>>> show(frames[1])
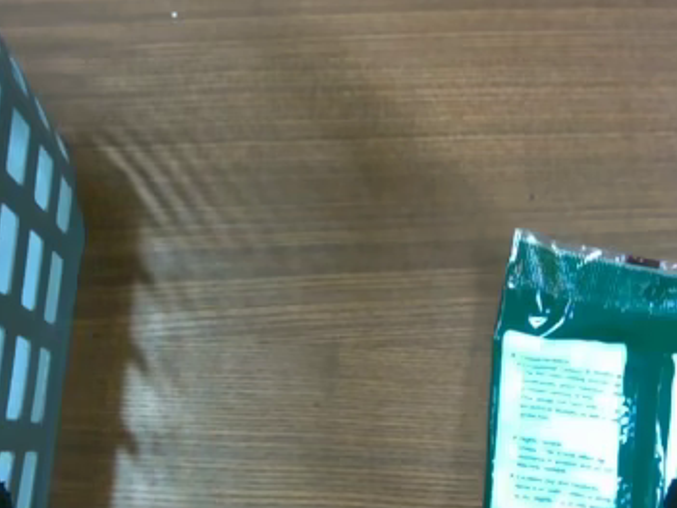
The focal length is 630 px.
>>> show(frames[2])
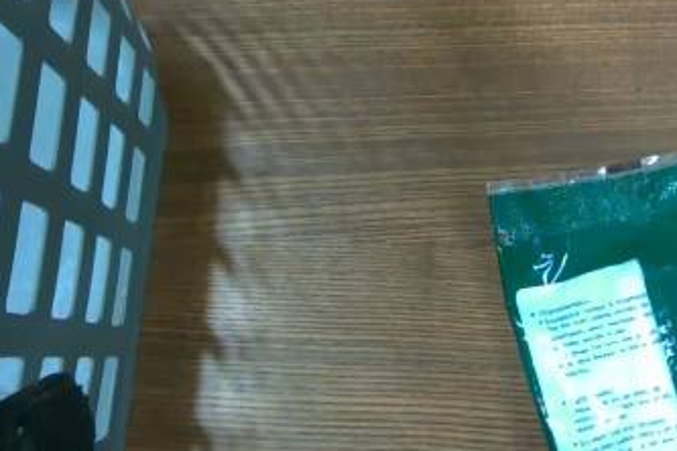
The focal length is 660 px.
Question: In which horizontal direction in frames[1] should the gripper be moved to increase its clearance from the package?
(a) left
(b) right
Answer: a

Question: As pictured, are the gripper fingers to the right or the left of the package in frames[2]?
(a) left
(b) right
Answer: a

